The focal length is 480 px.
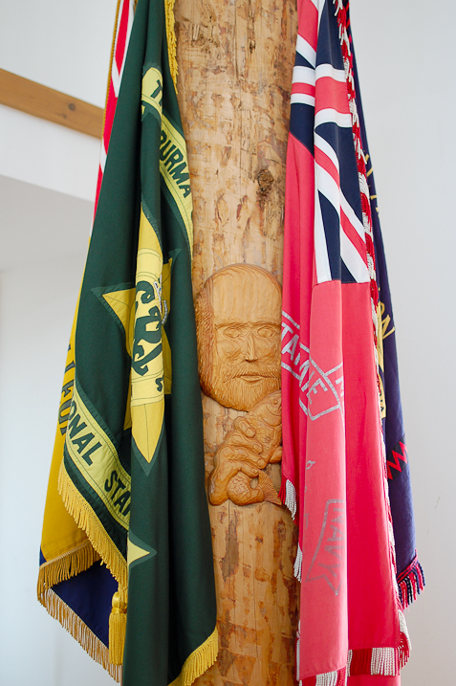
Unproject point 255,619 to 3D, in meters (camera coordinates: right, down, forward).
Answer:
(0.04, 0.41, 0.72)

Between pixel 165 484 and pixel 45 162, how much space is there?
1296 mm

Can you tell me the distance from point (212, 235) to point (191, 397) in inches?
10.7

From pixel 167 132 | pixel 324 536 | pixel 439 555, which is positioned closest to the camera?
pixel 324 536

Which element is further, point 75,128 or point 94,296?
point 75,128

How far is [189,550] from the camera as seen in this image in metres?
0.68

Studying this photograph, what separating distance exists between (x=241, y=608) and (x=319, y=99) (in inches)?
31.8

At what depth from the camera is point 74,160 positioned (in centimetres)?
163

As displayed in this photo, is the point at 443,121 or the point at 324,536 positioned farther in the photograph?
the point at 443,121

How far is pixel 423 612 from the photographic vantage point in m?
1.43

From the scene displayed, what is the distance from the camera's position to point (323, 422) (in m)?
0.68

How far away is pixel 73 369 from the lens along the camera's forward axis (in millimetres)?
775

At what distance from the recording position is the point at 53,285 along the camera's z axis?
2.39 metres

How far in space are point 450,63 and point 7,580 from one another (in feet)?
9.52

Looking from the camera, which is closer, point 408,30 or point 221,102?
point 221,102

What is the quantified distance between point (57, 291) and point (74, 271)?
0.15 metres

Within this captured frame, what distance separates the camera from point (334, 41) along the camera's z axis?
2.78 ft

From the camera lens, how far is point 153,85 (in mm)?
755

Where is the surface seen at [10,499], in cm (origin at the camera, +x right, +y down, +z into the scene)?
(-110, 79, 244)

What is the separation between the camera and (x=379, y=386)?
79cm

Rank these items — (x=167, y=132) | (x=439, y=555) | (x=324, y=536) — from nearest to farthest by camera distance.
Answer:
(x=324, y=536) → (x=167, y=132) → (x=439, y=555)

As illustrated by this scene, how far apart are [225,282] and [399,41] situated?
4.65 ft

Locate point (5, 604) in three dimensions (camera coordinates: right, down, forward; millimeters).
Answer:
(-1109, 1300, 2418)
